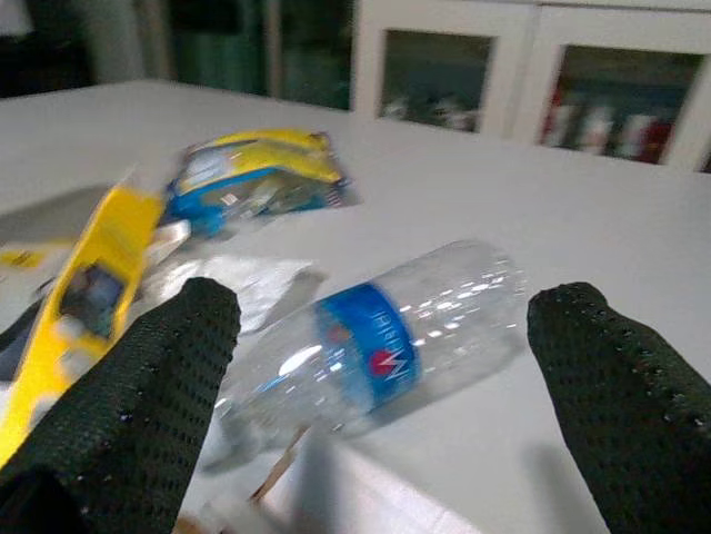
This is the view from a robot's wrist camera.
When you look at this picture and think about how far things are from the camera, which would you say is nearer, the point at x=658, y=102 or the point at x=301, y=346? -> point at x=301, y=346
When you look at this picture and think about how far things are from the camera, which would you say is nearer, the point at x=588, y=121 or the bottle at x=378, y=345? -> bottle at x=378, y=345
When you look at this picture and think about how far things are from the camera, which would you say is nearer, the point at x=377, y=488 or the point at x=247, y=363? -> point at x=377, y=488
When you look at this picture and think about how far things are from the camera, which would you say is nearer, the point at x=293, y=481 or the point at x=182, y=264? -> point at x=293, y=481
